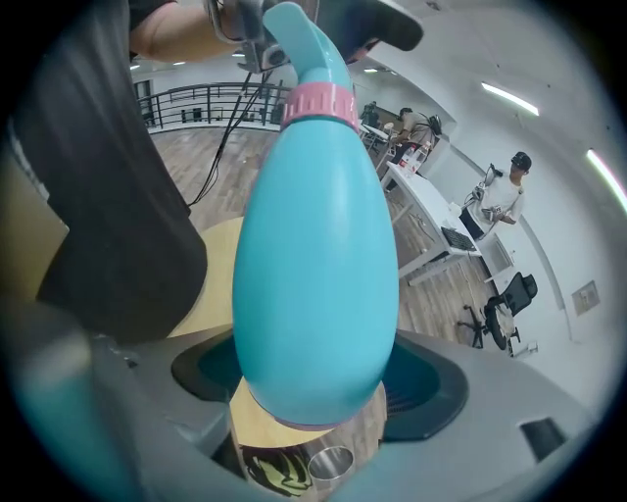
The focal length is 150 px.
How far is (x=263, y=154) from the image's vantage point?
7.897ft

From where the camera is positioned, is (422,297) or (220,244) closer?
(220,244)

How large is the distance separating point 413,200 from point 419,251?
4.642 feet

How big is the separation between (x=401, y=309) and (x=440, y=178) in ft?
17.383

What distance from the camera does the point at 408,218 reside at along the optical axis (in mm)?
2381

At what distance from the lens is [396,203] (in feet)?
8.467

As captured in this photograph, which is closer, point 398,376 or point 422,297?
point 398,376

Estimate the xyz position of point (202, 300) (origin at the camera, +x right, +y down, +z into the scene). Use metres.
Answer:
(-0.273, 0.132, 0.321)

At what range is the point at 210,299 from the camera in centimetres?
32.9

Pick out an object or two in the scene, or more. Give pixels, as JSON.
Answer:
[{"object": "pink collar", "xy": [318, 101]}, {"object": "teal spray bottle", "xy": [316, 256]}]

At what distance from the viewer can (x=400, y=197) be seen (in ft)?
9.203

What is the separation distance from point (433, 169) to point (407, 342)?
6.487m

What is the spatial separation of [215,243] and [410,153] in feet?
4.817

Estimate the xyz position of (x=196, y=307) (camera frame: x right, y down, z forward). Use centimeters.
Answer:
(-28.4, 14.8, 30.8)

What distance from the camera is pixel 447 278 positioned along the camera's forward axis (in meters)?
1.808

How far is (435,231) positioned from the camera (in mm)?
773

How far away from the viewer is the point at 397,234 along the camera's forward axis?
6.609 ft
